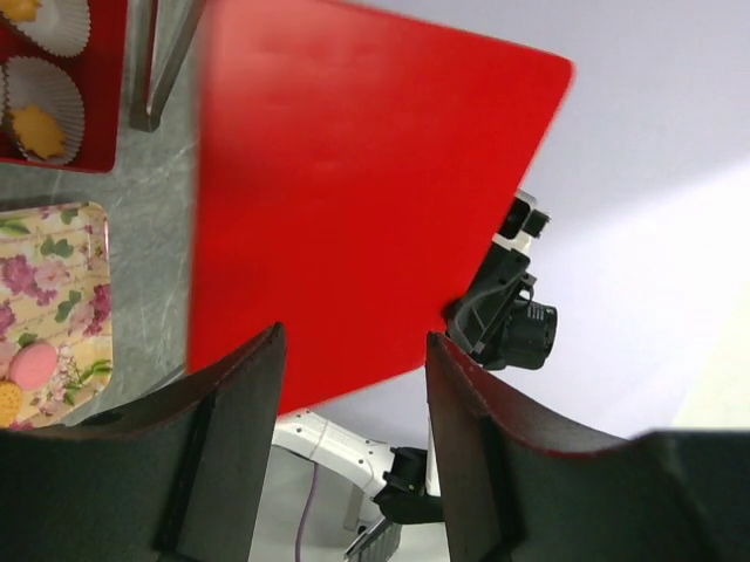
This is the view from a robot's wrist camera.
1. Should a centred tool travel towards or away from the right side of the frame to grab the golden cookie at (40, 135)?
away from
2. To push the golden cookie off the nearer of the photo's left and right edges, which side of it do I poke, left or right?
right
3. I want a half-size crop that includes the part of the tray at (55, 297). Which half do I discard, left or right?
right
